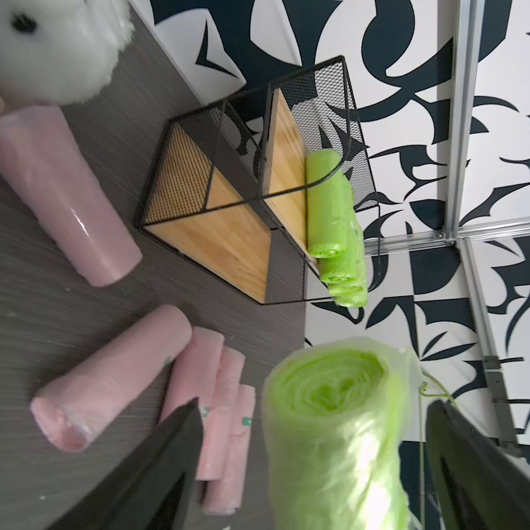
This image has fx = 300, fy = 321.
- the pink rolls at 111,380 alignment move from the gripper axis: Left by 16.5 cm, then down by 11.2 cm.
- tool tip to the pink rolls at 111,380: 23.0 cm.
